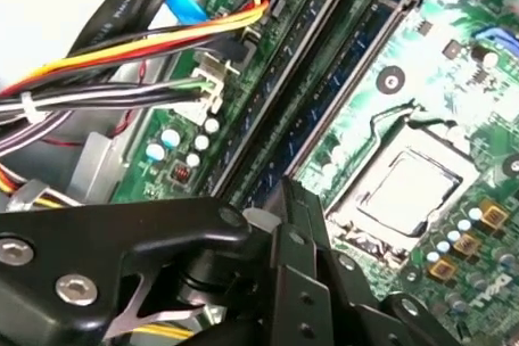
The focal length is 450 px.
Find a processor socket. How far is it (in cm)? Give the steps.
Position in the image: (415, 176)
Opposite edges: (365, 235), (445, 142)
Apparent span = √((445 - 365)² + (235 - 142)²) = 123 px
Actual span ≈ 5.6 cm
Distance from the camera = focal length × actual span / apparent span = 450 × 5.6 / 123 = 20.5 cm
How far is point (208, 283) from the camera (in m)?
0.11
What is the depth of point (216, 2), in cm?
17.1
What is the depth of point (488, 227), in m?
0.23
